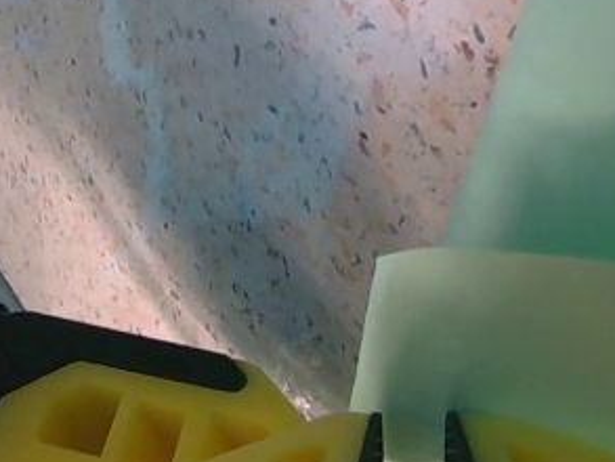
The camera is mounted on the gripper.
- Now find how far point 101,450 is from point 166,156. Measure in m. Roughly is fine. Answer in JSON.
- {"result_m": 0.07}
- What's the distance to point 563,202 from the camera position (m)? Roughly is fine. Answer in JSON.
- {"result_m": 0.09}
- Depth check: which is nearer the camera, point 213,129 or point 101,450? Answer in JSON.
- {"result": "point 101,450"}
